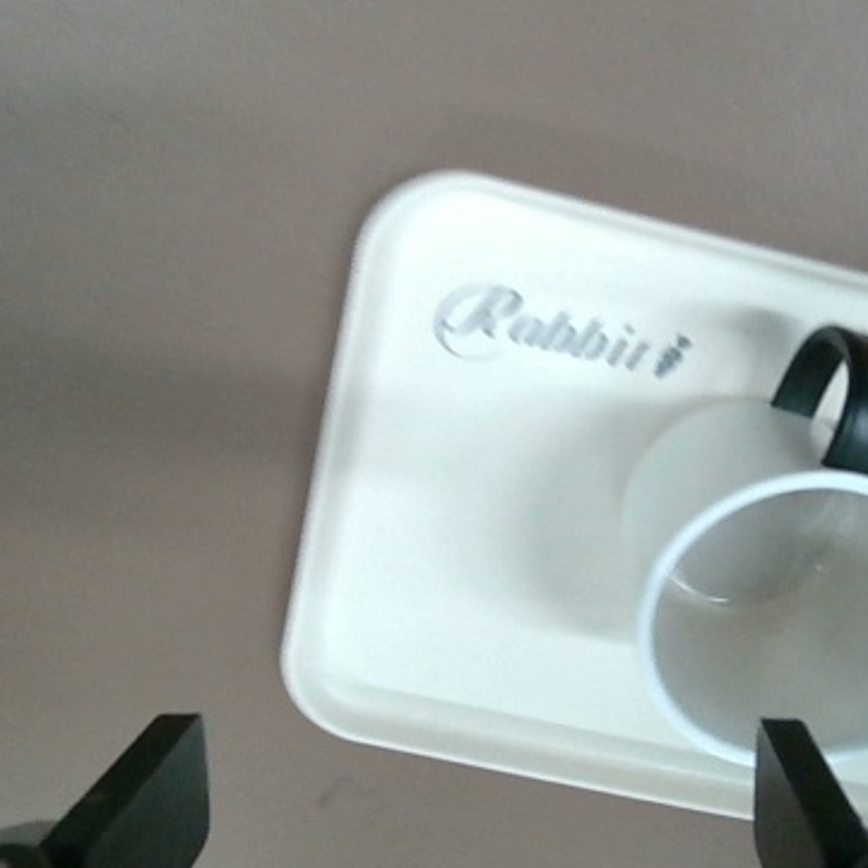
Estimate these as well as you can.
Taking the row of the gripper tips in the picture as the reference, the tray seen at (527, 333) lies above it.
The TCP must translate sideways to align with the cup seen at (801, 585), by 10.8 cm right.
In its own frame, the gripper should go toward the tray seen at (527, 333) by 0.6 cm right and 7.7 cm up.
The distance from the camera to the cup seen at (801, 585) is 34.7 cm.
